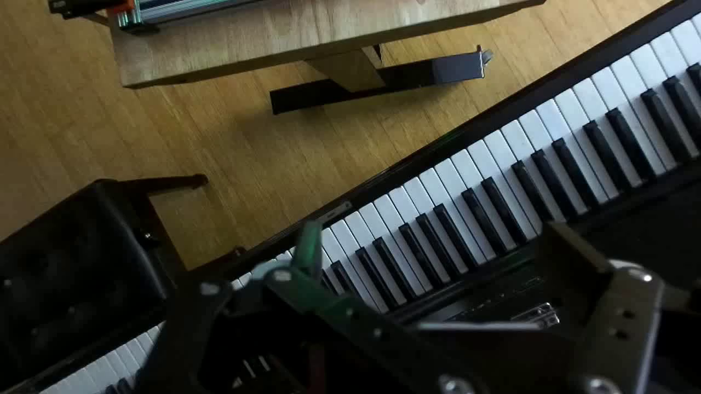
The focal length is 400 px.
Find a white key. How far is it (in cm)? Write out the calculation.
Position in the image: (604, 80)
Opposite edges: (599, 71), (656, 173)
Span in pixels = sqrt((656 - 599)^2 + (173 - 71)^2) = 117 px
Real span: about 13.9 cm
Depth = focal length * real span / span in pixels = 400 * 13.9 / 117 = 47.5 cm
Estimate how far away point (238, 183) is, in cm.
138.1
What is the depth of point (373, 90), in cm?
112.6
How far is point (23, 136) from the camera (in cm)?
154.6
